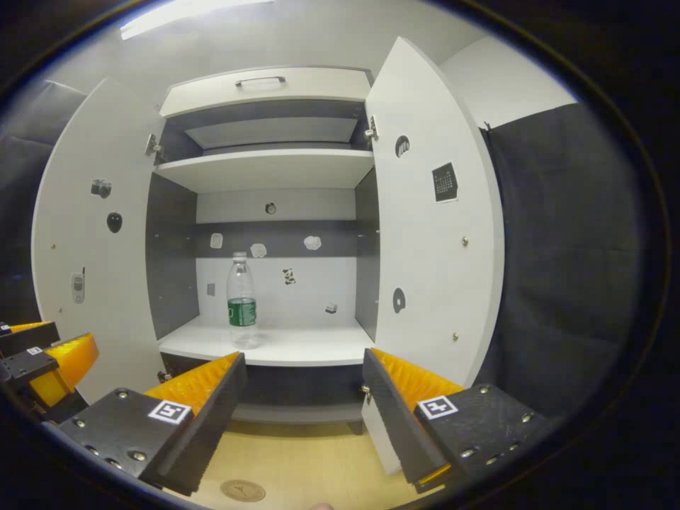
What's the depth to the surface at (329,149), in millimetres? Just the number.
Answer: 405
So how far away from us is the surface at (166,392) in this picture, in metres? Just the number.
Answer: 0.066
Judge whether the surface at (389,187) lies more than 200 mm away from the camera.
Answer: Yes.
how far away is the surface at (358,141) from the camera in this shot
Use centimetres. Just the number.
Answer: 53.4
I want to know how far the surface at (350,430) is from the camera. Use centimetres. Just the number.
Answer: 44.5
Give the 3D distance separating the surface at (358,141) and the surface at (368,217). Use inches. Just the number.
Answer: 9.4
